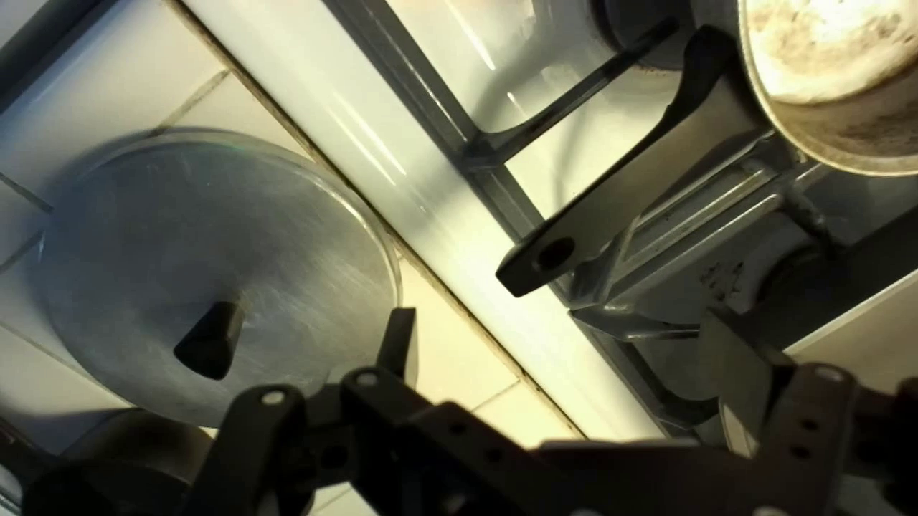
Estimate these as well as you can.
- A hand reaching in from which edge of the photo is less likely to knock the dark knob, left or right?
= right
- If this photo were rotated a quarter turn anticlockwise, which part would the round silvery lid end up in, bottom or top?
= bottom
